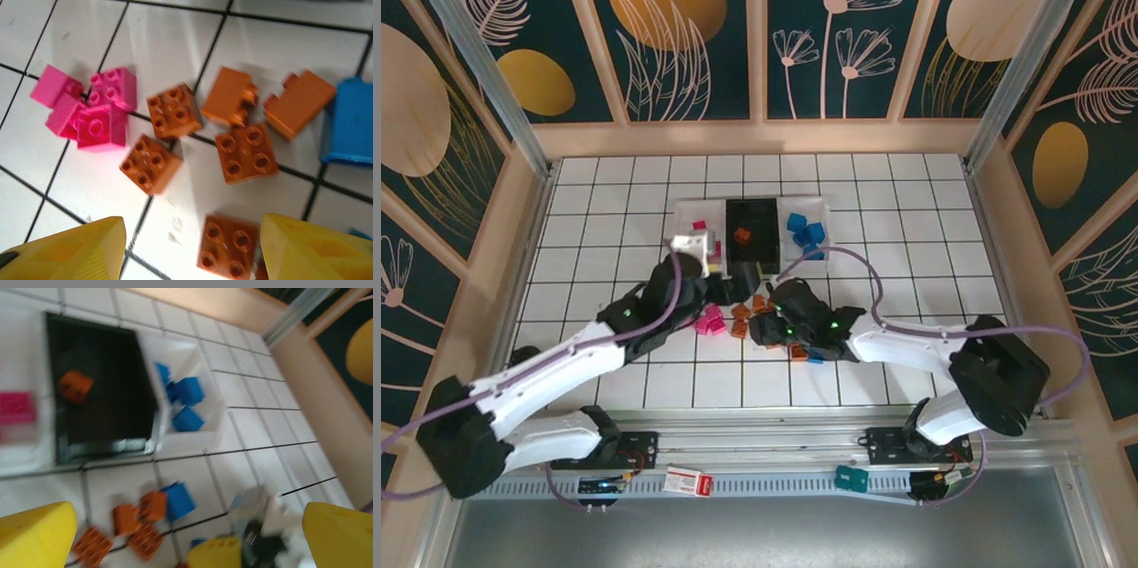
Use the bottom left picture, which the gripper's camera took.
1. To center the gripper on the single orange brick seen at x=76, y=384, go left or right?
Left.
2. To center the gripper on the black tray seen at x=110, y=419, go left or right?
Left.
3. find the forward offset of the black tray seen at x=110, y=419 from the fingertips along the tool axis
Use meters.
About 0.236 meters.
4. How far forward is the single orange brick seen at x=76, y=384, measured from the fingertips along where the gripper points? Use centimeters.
About 22.1 centimeters.
